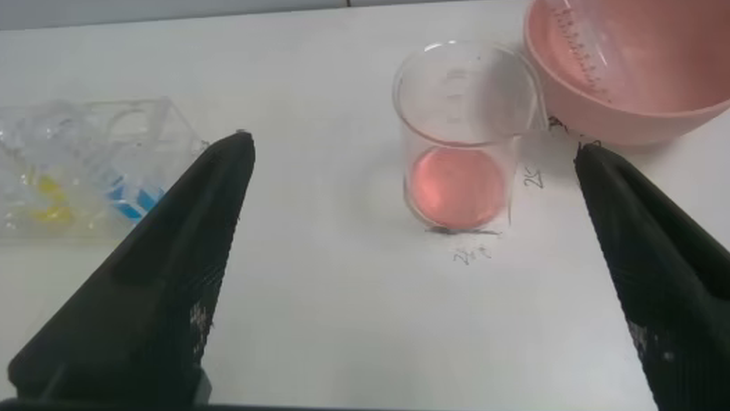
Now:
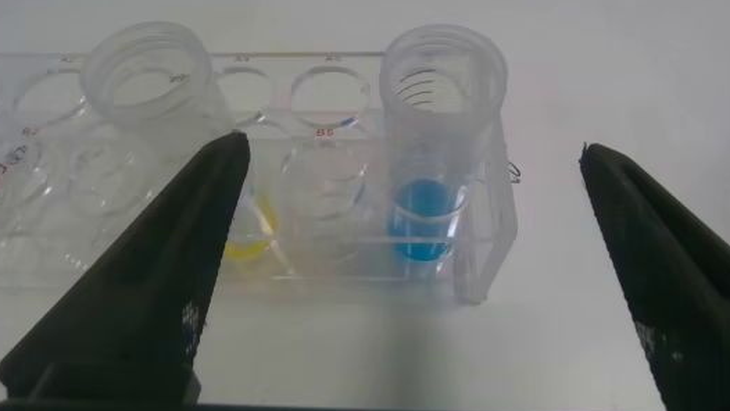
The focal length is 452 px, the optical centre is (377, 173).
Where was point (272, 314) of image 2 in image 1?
[72, 256]
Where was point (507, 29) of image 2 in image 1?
[272, 69]
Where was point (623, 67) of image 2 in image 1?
[340, 92]
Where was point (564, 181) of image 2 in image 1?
[267, 172]
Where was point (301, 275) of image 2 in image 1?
[93, 234]
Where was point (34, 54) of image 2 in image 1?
out of view
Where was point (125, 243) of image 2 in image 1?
on the gripper
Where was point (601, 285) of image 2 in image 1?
[263, 236]
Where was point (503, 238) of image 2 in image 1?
hidden
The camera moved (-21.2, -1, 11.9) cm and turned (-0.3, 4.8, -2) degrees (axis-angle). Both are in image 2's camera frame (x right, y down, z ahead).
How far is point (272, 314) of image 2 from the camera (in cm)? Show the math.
Same point in image 1: (72, 256)
Lens distortion: small
With the camera's turn undone = (72, 256) rotated by (0.3, -4.8, 2) degrees = (11, 247)
Shift in x = 11 - 272 = -261 px
Pixels from centre = 11 - 377 = -366 px
Depth = (focal length · move right - pixels from centre · move ahead) / shift = (452 · (-21.2) - (-366) · 11.9) / (-261) = (-9582.4 - (-4355.4)) / (-261) = -5227 / (-261) = 20.0 cm
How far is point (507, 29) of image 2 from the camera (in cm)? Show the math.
Same point in image 1: (272, 69)
Lens distortion: small
With the camera's turn undone = (272, 69) rotated by (0.3, -4.8, 2) degrees = (235, 60)
Shift in x = 235 - 507 = -272 px
Pixels from centre = 235 - 377 = -142 px
Depth = (focal length · move right - pixels from centre · move ahead) / shift = (452 · (-21.2) - (-142) · 11.9) / (-272) = (-9582.4 - (-1689.8)) / (-272) = -7892.6 / (-272) = 29.0 cm
